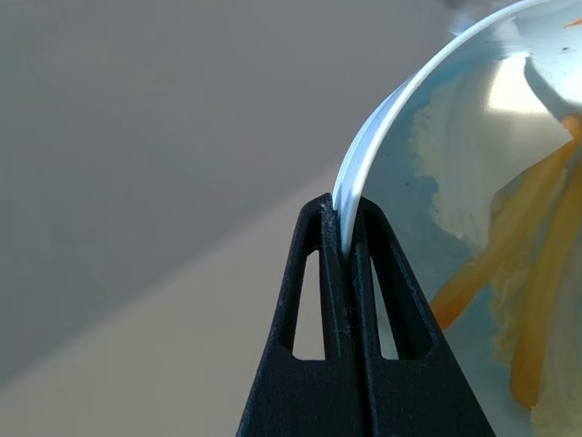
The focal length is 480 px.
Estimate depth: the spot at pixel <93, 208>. roughly 25.0 centimetres
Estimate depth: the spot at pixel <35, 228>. roughly 23.3 centimetres
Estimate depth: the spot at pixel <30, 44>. roughly 28.8 centimetres
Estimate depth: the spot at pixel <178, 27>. roughly 34.2 centimetres
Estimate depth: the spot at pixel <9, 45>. roughly 28.2 centimetres
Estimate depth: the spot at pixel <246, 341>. roughly 24.4 centimetres
